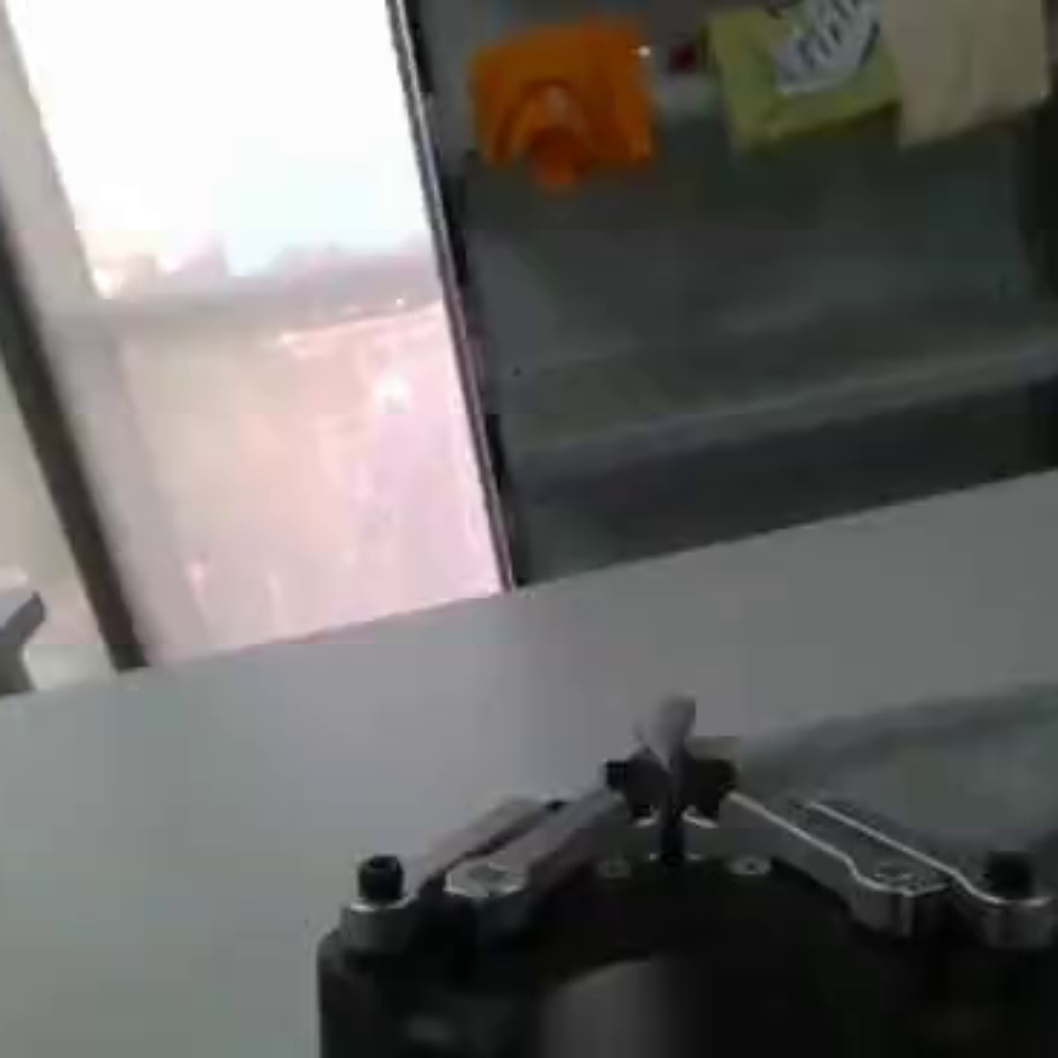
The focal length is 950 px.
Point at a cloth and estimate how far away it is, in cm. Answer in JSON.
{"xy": [556, 81], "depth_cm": 96.0}
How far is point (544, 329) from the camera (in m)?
1.421
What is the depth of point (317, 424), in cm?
162.1
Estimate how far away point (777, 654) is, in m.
0.437
